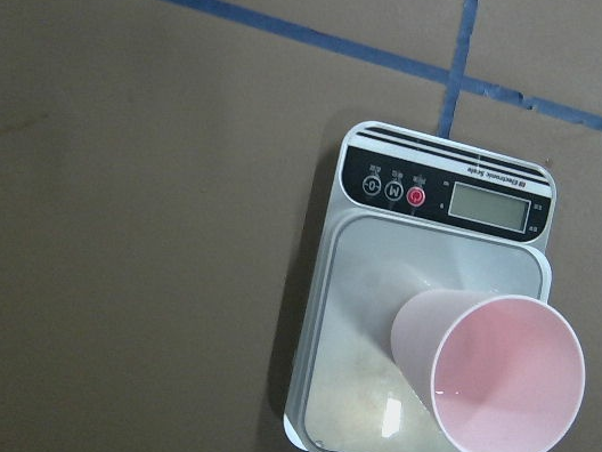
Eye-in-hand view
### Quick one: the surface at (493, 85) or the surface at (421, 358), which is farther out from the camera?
the surface at (493, 85)

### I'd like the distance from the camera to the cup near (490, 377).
roughly 12.4 inches

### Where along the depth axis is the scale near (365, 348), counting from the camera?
roughly 13.7 inches

